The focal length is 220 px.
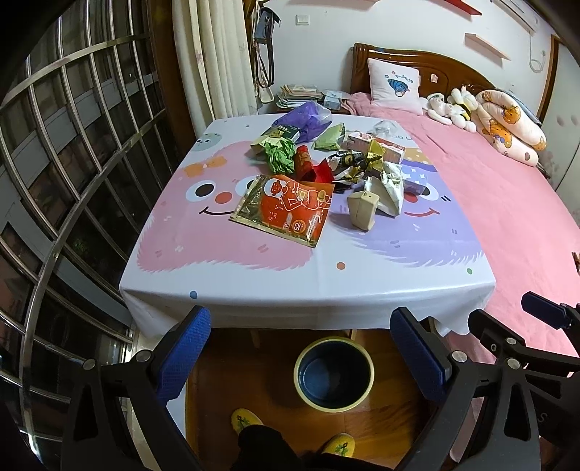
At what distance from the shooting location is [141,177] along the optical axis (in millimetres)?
660

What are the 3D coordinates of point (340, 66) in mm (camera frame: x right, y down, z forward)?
(305, -1313, 1201)

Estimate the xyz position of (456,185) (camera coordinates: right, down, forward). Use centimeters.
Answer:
(63.2, -24.9, 70.6)

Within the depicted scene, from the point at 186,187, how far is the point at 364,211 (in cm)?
38.8

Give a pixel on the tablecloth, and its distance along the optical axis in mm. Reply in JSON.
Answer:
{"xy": [225, 254], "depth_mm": 342}

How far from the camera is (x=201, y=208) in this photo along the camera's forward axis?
0.409m

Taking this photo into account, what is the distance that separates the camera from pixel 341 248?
1.146 feet

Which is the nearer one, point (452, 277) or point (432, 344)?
point (432, 344)

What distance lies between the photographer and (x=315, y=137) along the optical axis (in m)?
0.547

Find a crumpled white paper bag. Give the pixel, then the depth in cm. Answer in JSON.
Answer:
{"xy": [390, 190], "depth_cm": 36.0}

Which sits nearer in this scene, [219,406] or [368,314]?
[368,314]

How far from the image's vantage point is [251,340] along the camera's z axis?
2.884 ft

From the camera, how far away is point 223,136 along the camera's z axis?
614 millimetres

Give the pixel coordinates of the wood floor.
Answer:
(384, 435)

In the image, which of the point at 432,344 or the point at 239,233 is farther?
the point at 239,233

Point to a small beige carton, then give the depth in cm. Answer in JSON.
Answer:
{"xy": [363, 210], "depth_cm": 34.3}

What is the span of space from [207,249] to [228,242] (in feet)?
0.123

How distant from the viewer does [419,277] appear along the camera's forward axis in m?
0.320

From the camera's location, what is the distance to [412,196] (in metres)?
0.435

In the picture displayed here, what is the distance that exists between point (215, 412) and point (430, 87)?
8.292ft

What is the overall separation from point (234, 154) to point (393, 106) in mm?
1210
